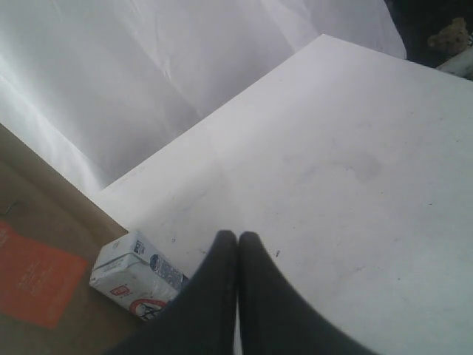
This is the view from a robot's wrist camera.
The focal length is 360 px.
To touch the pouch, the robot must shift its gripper 6 inches left, 5 inches down and 6 inches forward.
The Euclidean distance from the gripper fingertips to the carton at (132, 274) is 8 inches.
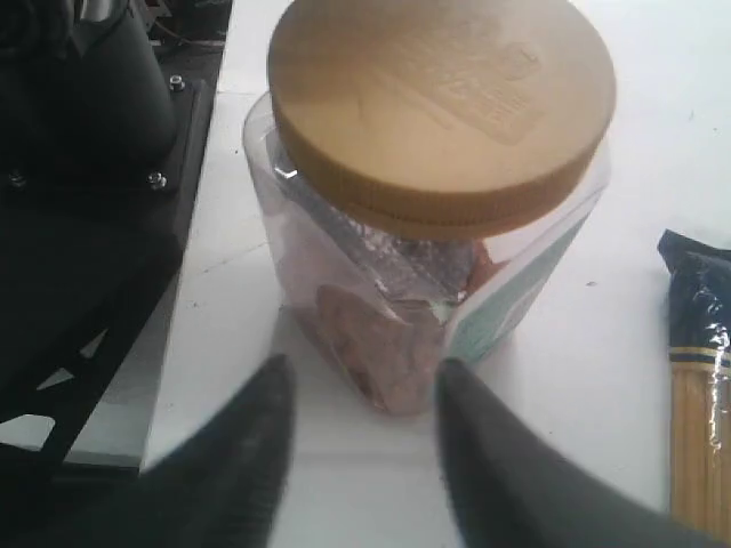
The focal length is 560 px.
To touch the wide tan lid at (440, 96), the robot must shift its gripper 1 inch right, 2 inches up and 2 inches forward.
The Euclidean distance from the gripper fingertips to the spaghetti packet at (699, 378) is 8 inches.
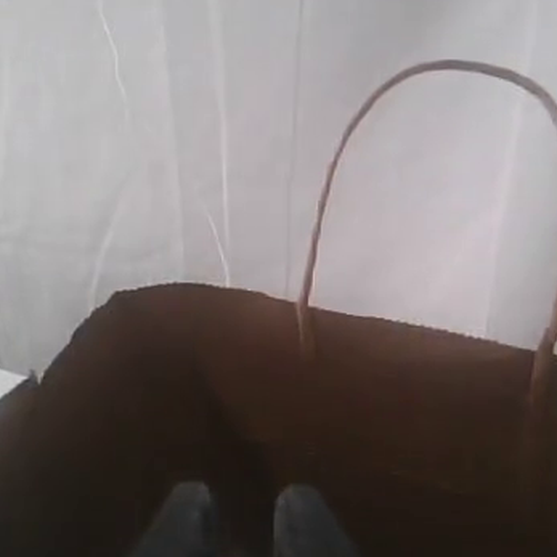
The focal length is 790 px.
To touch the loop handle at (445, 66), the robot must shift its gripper 5 inches right, 2 inches up and 17 inches forward.
